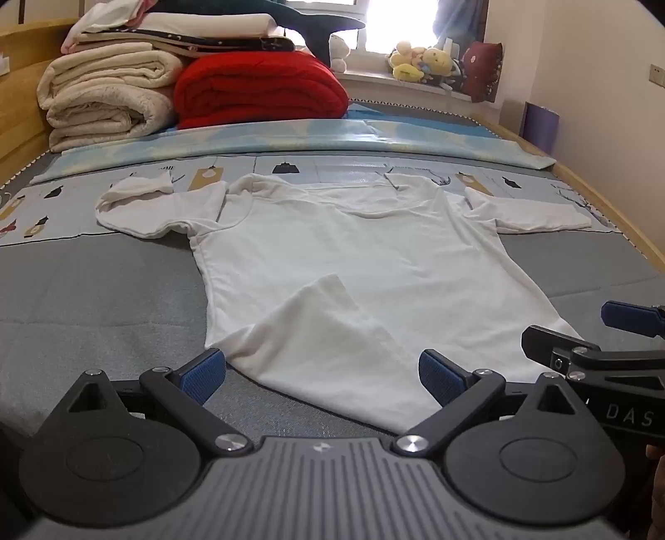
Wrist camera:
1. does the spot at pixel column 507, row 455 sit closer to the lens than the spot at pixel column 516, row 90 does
yes
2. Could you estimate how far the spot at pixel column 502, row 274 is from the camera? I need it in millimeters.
411 millimeters
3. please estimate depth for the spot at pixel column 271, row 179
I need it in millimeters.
531 millimeters
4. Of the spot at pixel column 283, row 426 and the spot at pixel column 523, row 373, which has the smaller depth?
the spot at pixel column 283, row 426
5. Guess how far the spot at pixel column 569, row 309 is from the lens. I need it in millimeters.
365 millimeters
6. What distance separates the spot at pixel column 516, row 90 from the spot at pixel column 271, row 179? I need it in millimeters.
1667 millimeters
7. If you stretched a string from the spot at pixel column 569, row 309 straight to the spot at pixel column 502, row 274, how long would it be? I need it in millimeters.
132 millimeters
